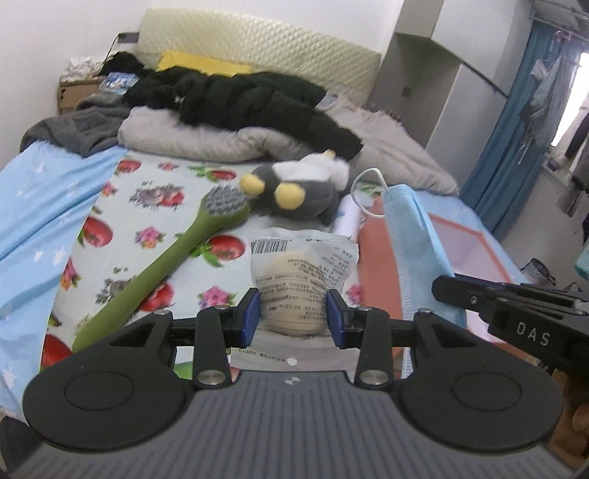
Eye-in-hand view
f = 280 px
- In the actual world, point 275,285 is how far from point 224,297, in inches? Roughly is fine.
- 11 in.
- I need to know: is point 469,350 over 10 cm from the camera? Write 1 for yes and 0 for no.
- 0
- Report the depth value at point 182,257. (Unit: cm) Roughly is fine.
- 43 cm.
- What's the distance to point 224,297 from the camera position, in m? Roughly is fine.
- 0.41 m.
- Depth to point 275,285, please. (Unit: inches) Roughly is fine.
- 6 in.
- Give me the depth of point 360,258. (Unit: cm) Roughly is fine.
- 54 cm.
